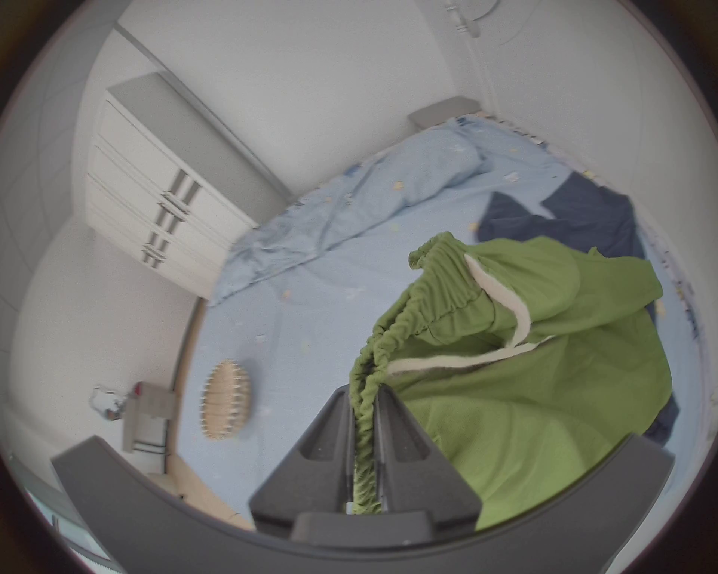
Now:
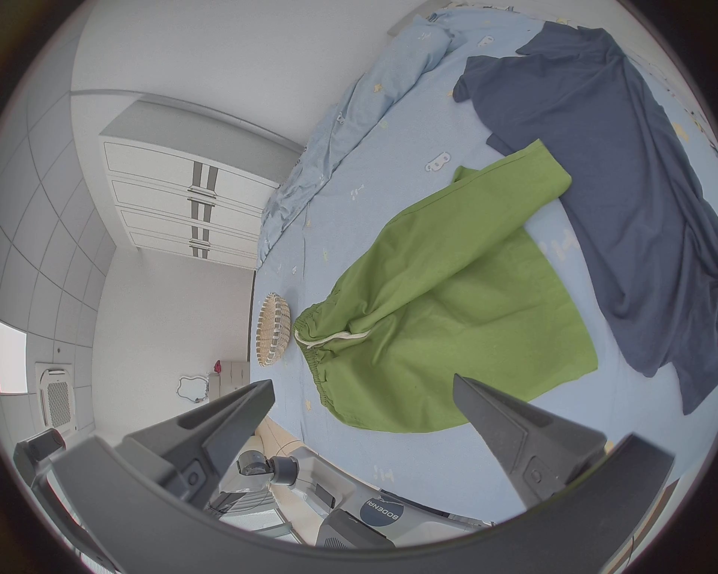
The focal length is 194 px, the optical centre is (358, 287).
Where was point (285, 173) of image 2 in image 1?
[266, 215]
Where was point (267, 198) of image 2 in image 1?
[240, 234]
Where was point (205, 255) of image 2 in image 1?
[155, 265]
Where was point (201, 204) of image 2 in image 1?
[170, 214]
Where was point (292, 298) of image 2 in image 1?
[254, 370]
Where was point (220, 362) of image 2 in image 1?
[142, 385]
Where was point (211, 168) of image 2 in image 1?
[193, 183]
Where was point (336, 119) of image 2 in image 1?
[344, 195]
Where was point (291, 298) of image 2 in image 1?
[252, 370]
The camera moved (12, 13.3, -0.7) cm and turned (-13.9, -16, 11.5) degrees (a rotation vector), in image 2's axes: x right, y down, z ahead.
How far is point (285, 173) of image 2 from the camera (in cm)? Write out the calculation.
Same point in image 1: (266, 215)
Lens distortion: too large to triangulate
Depth by eye ≈ 132.4 cm
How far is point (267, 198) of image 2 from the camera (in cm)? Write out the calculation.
Same point in image 1: (240, 234)
Lens distortion: too large to triangulate
Depth by eye ≈ 137.4 cm
